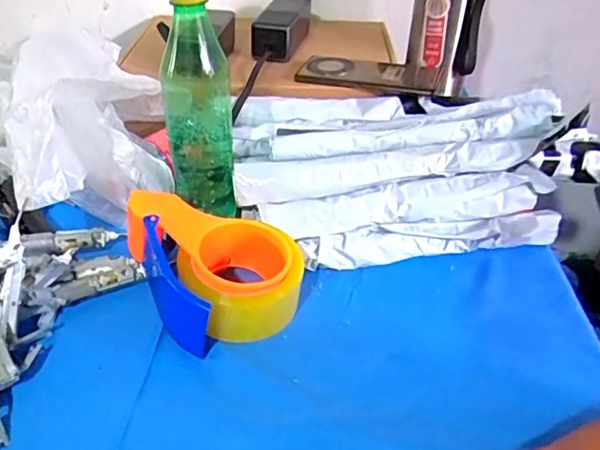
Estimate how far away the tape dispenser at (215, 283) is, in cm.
46.8
